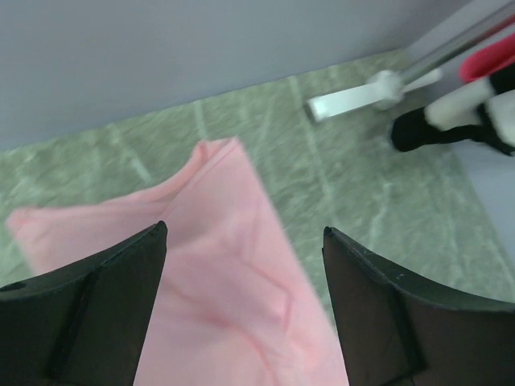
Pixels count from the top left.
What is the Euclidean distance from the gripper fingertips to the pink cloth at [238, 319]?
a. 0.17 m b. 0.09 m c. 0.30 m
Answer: a.
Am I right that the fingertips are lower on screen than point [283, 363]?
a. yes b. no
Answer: b.
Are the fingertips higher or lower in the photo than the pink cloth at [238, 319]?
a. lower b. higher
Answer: b.
